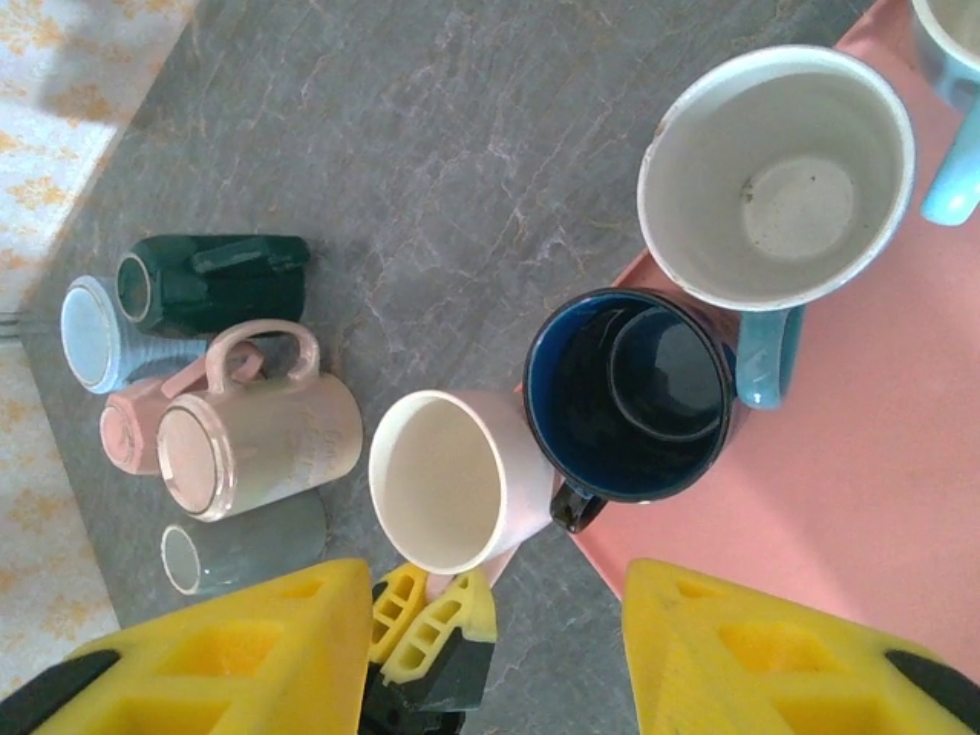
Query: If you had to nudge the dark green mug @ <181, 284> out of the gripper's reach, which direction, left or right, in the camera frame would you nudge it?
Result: left
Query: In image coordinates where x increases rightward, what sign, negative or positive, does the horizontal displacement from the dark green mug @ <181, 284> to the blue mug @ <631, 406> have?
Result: positive
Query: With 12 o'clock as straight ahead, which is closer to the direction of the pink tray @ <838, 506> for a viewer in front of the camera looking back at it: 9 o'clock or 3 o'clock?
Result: 9 o'clock
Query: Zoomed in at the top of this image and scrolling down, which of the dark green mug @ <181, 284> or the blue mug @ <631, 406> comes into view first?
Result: the dark green mug
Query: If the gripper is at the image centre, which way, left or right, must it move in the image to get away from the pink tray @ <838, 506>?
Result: left
